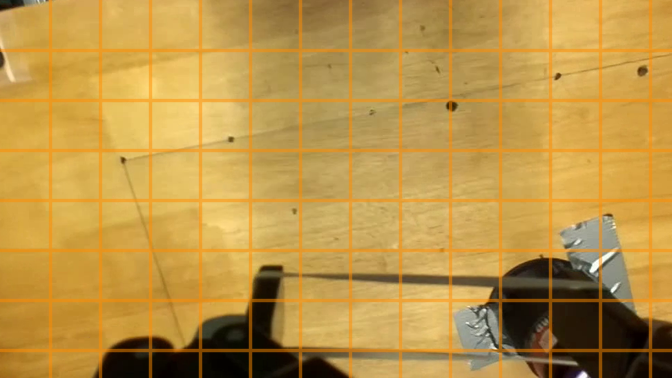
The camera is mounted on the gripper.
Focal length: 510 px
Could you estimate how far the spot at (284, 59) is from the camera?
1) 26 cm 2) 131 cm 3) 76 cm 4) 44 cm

4

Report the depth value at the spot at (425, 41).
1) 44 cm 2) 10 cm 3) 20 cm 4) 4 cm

1

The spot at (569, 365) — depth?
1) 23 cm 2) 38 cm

2

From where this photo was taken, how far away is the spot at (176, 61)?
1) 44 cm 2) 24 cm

1

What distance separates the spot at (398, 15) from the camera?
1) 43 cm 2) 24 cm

1

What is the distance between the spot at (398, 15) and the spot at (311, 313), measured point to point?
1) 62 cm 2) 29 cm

2

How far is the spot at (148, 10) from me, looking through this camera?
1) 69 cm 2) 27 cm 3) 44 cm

3

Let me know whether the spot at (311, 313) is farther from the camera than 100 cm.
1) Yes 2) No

2

